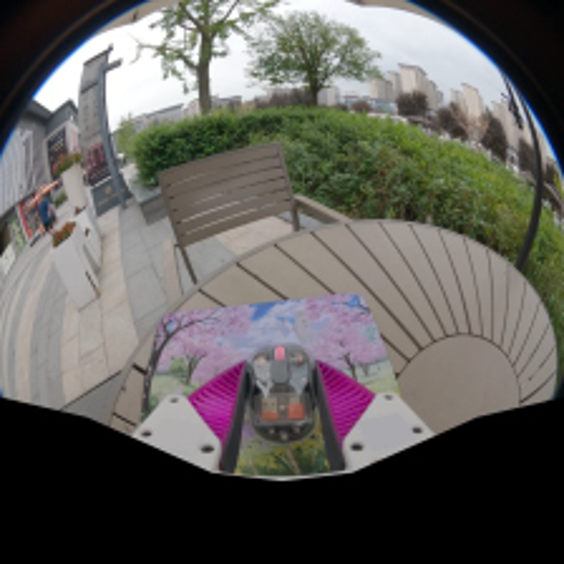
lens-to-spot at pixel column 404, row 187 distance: 4.8 ft.
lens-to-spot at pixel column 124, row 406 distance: 0.6 ft.
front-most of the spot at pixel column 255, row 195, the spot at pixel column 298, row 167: The spot at pixel column 255, row 195.
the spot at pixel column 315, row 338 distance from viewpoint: 0.8 ft.
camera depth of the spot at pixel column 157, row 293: 4.7 ft.
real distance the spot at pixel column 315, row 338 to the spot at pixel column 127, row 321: 5.0 ft.
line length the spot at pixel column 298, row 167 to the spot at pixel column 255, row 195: 5.1 ft.
